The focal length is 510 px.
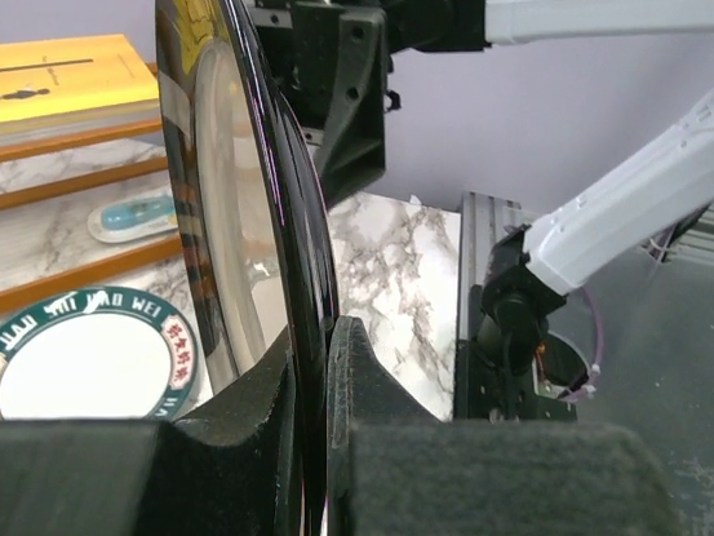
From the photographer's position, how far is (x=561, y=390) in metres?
0.552

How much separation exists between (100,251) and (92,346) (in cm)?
14.3

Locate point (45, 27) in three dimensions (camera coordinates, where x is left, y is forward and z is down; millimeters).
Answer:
(459, 730, -354)

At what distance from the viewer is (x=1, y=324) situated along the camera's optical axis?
1.553 feet

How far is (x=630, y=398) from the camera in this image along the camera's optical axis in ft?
1.824

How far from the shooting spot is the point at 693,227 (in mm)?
832

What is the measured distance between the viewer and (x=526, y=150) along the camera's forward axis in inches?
28.84

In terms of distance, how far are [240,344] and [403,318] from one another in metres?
0.414

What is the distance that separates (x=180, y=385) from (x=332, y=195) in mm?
266

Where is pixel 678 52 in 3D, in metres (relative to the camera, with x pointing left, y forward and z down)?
(-0.387, 0.609, -0.260)

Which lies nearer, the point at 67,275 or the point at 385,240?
the point at 67,275

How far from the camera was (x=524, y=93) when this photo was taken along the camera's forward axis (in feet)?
2.223

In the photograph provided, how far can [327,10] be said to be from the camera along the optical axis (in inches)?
11.37

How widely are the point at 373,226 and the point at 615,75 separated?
36.3 cm

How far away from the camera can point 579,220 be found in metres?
0.421

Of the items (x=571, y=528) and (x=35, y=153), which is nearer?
(x=571, y=528)

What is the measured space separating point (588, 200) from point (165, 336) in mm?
414

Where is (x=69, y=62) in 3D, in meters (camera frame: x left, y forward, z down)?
(0.321, 0.553, -0.229)

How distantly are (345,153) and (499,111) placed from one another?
18.44 inches

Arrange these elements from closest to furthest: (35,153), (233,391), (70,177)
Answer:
(233,391) → (35,153) → (70,177)

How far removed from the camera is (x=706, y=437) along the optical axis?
21.06 inches

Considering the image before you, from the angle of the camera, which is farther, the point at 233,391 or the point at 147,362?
the point at 147,362

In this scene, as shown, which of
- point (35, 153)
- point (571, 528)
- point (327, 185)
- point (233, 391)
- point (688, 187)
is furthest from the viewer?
point (35, 153)
